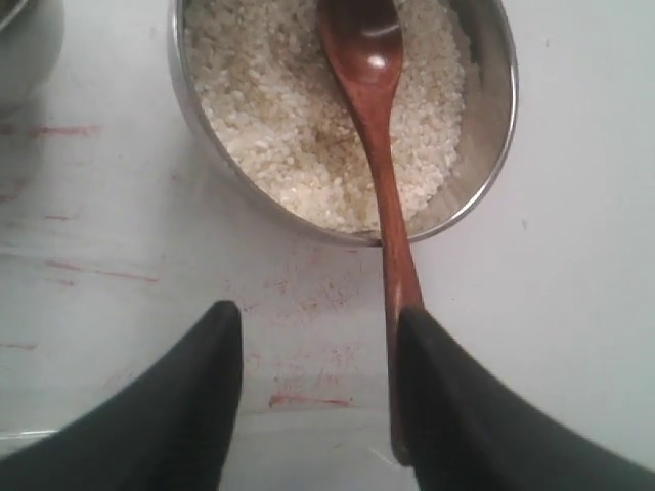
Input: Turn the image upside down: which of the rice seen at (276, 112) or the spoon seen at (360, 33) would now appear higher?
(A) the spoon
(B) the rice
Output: B
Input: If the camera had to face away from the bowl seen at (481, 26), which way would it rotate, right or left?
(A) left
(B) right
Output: A
